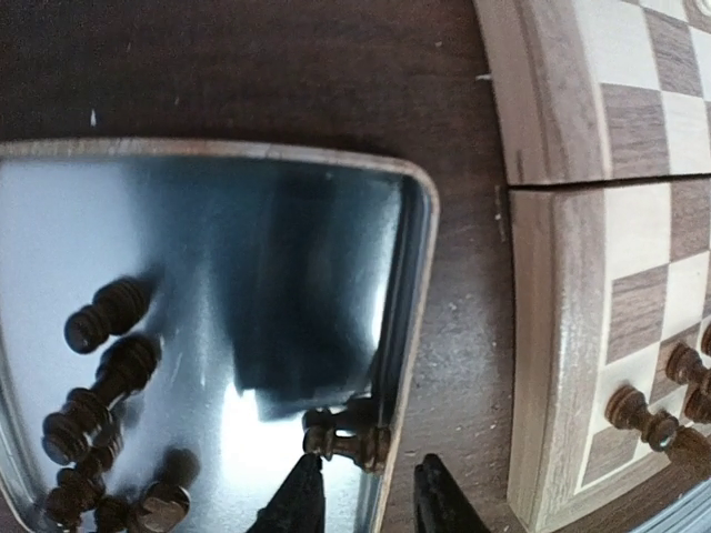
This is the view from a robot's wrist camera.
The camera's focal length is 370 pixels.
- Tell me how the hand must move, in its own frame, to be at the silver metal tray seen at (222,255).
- Left by 4.2 cm / up by 5.0 cm / forward by 3.2 cm.
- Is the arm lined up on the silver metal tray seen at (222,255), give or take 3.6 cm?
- No.
